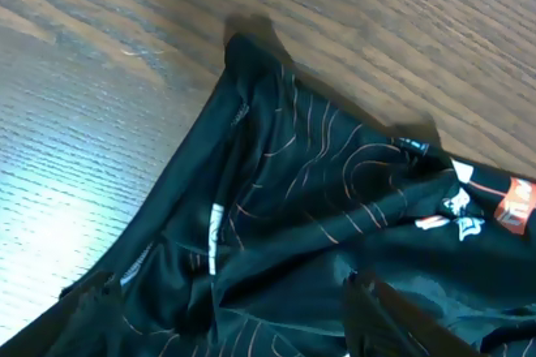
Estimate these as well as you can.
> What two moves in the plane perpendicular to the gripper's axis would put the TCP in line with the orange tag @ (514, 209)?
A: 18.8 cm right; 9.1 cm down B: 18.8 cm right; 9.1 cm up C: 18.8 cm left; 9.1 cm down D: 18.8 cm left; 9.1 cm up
A
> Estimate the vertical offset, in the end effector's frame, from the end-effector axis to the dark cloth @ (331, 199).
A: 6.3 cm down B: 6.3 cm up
A
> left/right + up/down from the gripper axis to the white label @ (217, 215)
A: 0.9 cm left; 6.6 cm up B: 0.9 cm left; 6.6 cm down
B
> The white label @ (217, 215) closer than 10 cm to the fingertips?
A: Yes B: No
B
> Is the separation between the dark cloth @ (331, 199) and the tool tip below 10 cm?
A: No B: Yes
A
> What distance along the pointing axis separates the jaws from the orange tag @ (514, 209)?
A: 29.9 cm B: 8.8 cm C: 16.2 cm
C
